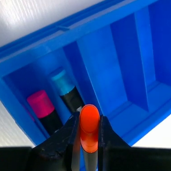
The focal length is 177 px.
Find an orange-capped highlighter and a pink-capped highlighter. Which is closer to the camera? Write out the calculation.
Orange-capped highlighter: pixel (89, 129), depth ≈ 12.8 cm
Pink-capped highlighter: pixel (42, 107), depth ≈ 23.5 cm
Depths: 12.8 < 23.5
Closer to the camera: orange-capped highlighter
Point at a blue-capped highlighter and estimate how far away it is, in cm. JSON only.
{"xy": [64, 86], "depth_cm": 24.6}
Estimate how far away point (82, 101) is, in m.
0.28
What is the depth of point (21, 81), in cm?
22.4
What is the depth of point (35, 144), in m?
0.18
